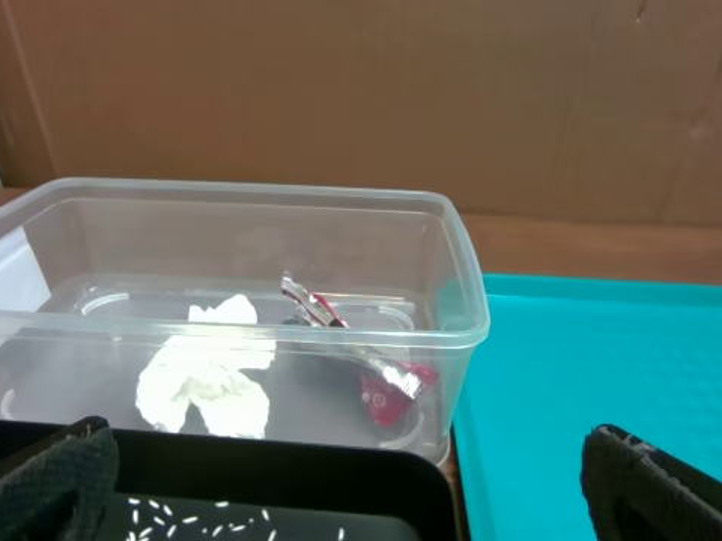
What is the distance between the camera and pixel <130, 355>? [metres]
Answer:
0.256
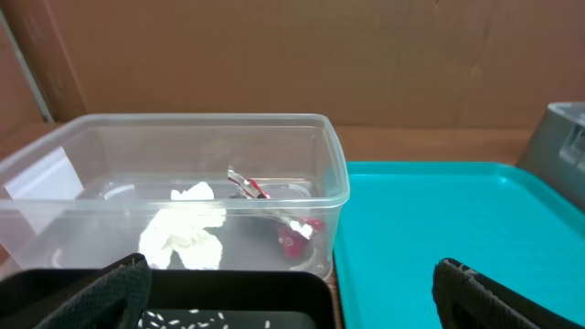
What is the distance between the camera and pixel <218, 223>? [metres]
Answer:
0.255
